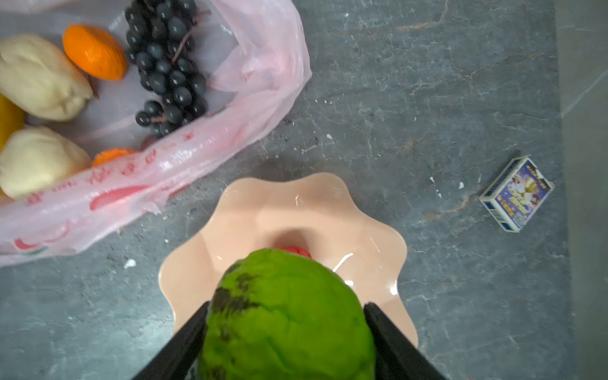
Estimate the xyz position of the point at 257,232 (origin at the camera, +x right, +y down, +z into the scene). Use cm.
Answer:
(-3.9, 4.6, 25.0)

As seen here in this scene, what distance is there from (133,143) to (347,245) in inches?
11.33

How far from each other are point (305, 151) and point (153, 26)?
0.21m

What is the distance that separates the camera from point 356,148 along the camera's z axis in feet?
0.98

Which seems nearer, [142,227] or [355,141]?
[142,227]

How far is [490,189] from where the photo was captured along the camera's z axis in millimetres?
313

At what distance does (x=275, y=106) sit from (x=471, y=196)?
314 mm

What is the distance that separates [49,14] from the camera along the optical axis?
26.4 centimetres

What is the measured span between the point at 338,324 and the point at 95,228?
21.6 centimetres

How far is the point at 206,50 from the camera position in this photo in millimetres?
284

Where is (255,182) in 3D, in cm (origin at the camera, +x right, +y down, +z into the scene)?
(-3.6, -0.7, 21.4)

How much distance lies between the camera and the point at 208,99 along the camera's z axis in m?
0.28

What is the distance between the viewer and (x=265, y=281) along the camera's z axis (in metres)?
0.07

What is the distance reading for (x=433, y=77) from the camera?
324 millimetres

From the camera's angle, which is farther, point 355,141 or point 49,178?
point 355,141

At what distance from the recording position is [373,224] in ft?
0.77

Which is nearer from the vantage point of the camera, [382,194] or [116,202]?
[116,202]

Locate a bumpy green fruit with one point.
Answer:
(282, 345)
